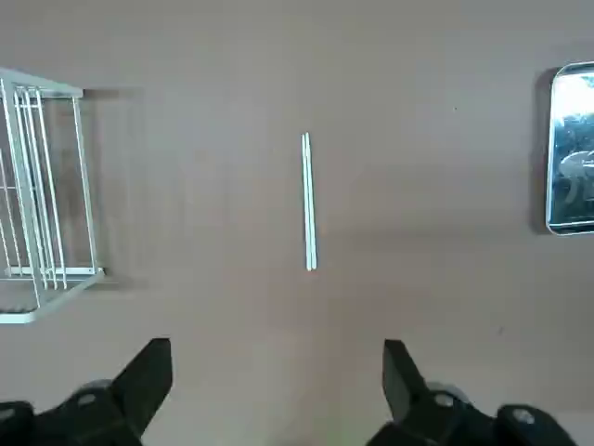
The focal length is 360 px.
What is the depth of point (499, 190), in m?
0.593
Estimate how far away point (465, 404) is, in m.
0.094
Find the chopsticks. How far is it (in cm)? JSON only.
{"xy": [307, 202], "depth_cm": 60.3}
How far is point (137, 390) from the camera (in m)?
0.112
